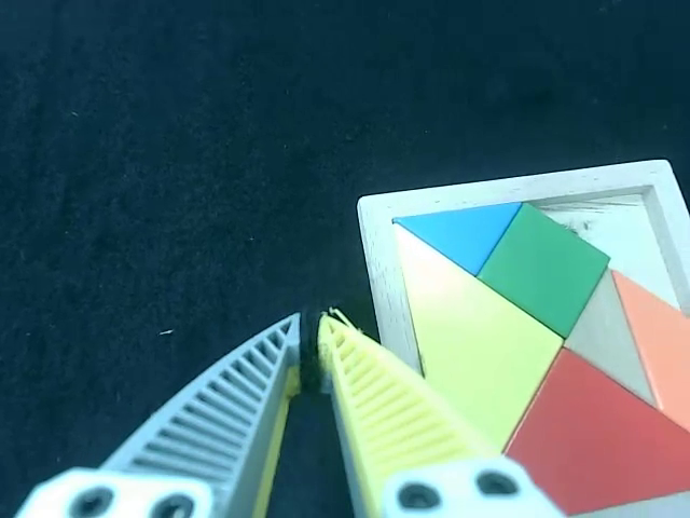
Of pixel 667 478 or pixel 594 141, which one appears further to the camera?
pixel 594 141

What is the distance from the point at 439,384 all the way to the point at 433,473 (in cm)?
9.2

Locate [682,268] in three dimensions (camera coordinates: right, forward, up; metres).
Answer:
(0.131, 0.184, -0.006)

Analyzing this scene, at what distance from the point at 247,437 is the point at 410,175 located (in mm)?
128

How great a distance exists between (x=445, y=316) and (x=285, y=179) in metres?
0.078

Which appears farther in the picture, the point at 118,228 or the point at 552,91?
the point at 552,91

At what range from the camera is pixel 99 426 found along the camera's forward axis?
6.16 inches

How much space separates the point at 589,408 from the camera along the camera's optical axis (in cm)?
16.6

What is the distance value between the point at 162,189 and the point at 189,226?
1.8 centimetres

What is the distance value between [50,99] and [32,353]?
9.7 cm

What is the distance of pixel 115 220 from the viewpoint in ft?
0.582

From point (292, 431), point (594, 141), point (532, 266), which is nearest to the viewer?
point (292, 431)

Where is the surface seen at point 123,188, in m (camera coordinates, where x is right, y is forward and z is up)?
(-0.077, 0.181, 0.024)

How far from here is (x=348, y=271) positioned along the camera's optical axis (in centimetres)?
17.8

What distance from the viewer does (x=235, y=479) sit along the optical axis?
81 mm

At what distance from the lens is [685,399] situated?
0.552 ft

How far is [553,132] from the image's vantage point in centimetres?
20.2

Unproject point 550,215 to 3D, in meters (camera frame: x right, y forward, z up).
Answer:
(0.084, 0.190, 0.014)

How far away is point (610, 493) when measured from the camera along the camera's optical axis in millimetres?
158

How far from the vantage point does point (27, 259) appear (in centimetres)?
17.1

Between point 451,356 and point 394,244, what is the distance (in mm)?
44

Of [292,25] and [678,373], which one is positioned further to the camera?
[292,25]

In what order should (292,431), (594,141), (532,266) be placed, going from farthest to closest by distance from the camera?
(594,141)
(532,266)
(292,431)
